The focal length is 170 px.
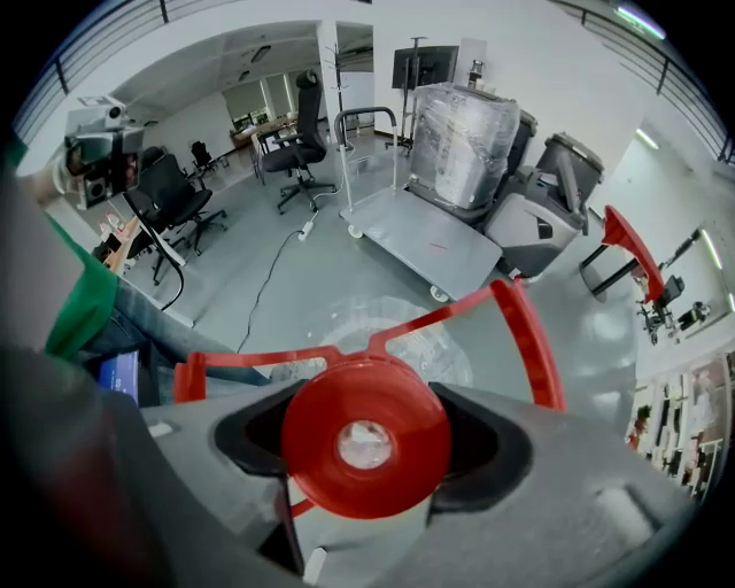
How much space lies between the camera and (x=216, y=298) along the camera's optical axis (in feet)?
3.69

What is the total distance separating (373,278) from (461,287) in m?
0.55

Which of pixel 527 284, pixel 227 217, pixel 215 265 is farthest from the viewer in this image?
pixel 227 217

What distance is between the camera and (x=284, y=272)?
1.20 metres

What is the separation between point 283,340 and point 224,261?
1.04m

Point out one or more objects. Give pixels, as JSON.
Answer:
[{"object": "red carry handle", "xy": [524, 332]}, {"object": "red cap", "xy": [365, 436]}]

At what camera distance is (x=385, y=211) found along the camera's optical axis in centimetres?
121.2

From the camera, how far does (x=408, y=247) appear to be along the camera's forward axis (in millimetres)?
1032

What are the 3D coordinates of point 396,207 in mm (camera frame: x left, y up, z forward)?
(-229, 677, 1240)

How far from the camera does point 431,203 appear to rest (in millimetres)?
1266

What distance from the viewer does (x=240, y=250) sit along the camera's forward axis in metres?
1.35

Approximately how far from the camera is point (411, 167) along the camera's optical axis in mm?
1253

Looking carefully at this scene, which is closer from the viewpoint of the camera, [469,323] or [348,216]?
[469,323]

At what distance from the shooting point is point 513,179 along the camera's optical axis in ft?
2.53

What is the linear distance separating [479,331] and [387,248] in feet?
2.52

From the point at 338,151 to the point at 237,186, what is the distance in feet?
5.77

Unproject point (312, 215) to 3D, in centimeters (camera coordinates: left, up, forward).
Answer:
(50.8, 75.8, 151.8)

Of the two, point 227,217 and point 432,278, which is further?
point 227,217
